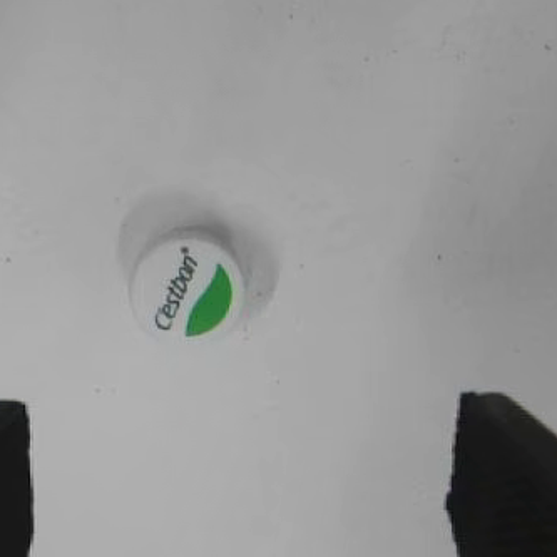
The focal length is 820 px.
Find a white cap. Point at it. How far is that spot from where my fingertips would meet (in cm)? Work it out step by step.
Where the fingertips would meet: at (248, 459), depth ~ 12.1 cm
White cap: at (188, 288), depth ~ 21.2 cm
Forward = object depth - fingertip depth = 21.2 - 12.1 = 9.1 cm
Right of the fingertips ~ -1.7 cm
Down from the fingertips ~ -2.5 cm
Total distance = sqrt(forward**2 + right**2 + down**2) = sqrt(9.1**2 + (-1.7)**2 + (-2.5)**2) = 9.6 cm
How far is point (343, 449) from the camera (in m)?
0.238
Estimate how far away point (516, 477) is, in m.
0.098
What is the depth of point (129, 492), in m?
0.236
